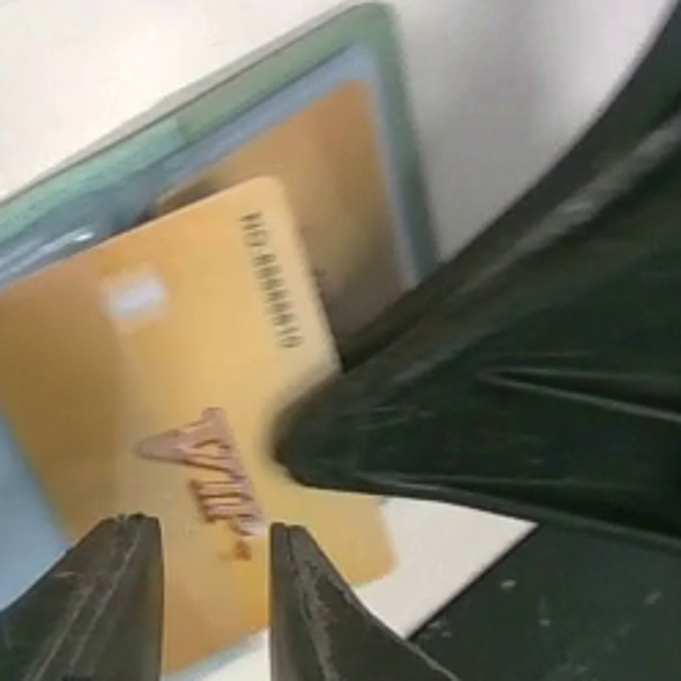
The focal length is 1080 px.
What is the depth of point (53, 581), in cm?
11.5
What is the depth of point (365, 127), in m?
0.208
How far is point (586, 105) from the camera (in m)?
0.268
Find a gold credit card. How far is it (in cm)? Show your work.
Pixel: (140, 365)
Endpoints: (50, 496), (332, 370)
Size in pixels = sqrt((332 - 50)**2 + (496 - 370)**2) = 309 px
Real size ~ 5.3 cm
Distance from the camera = focal length * real size / size in pixels = 1080 * 5.3 / 309 = 18.5 cm
